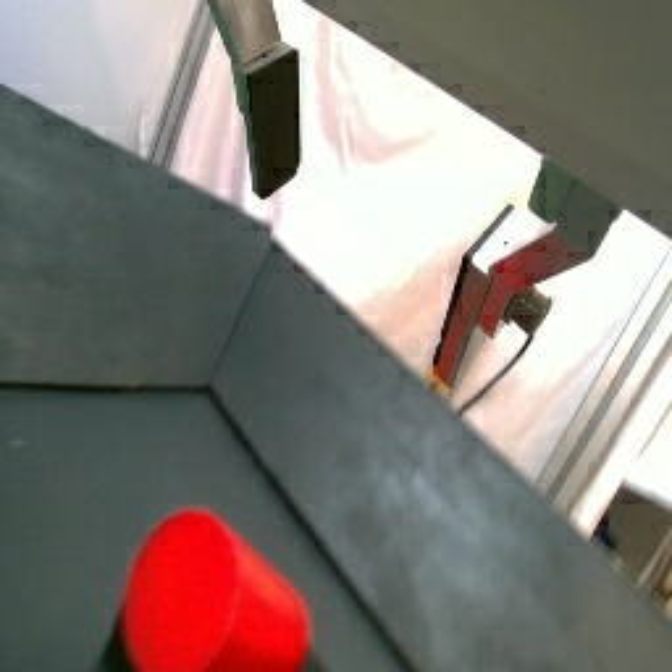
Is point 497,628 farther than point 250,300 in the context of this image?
No

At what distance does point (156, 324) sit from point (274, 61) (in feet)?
1.29

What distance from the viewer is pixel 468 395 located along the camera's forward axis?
1.969 feet

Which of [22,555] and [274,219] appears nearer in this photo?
[22,555]

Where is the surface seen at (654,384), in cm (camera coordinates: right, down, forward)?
(36.4, 3.8, 45.3)

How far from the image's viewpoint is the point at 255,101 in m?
0.14

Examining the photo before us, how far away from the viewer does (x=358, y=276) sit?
2.319 ft

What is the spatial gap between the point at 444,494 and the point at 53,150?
0.48 metres

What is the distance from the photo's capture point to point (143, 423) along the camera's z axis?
1.389 feet

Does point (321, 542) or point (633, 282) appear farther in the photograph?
point (633, 282)

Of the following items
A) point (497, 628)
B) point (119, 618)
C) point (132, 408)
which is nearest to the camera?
point (119, 618)

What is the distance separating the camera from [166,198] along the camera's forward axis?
505 mm

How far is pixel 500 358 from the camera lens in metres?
0.58

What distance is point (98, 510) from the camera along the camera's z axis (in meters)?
0.32

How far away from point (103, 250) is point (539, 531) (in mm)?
511

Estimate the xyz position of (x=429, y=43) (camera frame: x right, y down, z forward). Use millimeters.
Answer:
(19, -41, 76)

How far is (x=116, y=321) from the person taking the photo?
436mm

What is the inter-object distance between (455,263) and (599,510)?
30.7 cm

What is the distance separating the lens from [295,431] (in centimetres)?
49.5

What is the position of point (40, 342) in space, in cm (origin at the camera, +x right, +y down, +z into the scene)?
(-26.3, 0.2, 37.3)

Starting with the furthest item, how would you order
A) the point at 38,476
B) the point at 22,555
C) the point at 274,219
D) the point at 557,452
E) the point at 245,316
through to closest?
the point at 274,219, the point at 245,316, the point at 557,452, the point at 38,476, the point at 22,555

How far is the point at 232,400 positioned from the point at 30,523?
0.844 feet

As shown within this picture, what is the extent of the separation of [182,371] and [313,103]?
49.4 centimetres
